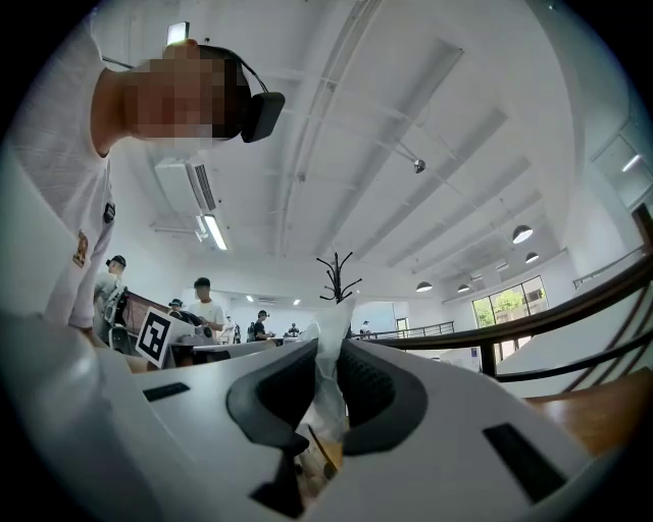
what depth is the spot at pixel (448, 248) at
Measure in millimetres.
5287
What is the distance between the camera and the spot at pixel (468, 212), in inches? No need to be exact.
140
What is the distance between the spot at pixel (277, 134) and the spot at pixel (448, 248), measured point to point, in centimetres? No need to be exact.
671
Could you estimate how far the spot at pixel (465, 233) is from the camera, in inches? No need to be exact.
175
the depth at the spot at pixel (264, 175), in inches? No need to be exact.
106
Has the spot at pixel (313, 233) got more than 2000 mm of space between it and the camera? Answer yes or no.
yes
